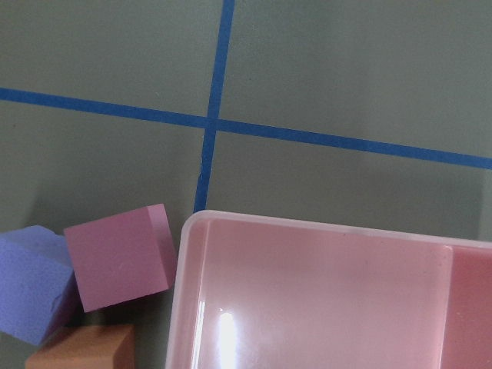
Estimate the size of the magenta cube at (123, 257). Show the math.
Actual size ≈ 7.2 cm
Edge pixels: (75, 270), (172, 244)
Apparent size = sqrt((172 - 75)^2 + (270 - 244)^2) = 100 px
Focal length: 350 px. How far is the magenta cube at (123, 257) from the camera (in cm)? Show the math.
Depth = focal length * actual size / apparent size = 350 * 7.2 / 100 = 25.2 cm
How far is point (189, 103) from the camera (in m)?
0.308
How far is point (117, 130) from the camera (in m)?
0.305
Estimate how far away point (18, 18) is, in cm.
30.0
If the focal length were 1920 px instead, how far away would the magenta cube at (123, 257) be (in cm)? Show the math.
Depth = focal length * actual size / apparent size = 1920 * 7.2 / 100 = 138.2 cm
